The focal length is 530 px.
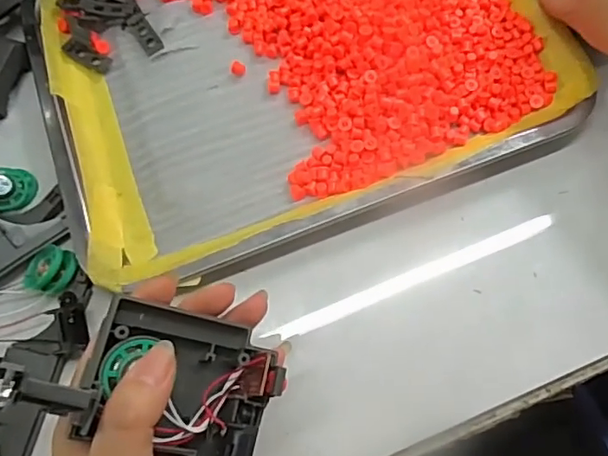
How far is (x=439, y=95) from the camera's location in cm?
34.7

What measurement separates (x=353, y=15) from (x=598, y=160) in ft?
0.638

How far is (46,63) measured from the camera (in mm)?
387

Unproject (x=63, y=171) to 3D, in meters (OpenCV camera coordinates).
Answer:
(-0.151, -0.036, 0.356)

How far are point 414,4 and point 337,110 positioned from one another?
0.095m

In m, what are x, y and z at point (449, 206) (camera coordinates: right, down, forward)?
(0.096, -0.014, 0.342)

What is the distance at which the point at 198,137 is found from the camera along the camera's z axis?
1.227 ft

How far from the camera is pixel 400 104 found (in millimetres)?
343

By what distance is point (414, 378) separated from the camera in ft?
1.032

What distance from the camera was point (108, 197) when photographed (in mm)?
360

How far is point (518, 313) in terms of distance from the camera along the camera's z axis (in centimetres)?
31.8

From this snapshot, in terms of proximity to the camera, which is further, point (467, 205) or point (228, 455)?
point (467, 205)

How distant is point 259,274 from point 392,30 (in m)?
0.185

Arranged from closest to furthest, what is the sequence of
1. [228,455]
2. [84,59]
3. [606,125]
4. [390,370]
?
[228,455]
[390,370]
[606,125]
[84,59]

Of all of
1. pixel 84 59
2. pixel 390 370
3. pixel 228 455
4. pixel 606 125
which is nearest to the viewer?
pixel 228 455

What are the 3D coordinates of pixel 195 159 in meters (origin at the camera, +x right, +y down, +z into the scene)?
(-0.071, -0.046, 0.369)

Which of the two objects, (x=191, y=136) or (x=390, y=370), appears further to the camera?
(x=191, y=136)

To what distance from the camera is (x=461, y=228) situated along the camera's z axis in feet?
1.110

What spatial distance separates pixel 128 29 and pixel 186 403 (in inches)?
10.97

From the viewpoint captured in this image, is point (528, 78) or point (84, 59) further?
point (84, 59)

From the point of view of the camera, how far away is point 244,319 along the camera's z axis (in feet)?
0.836

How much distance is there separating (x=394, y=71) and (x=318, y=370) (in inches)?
7.75

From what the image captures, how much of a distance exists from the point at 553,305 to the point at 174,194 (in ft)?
0.830
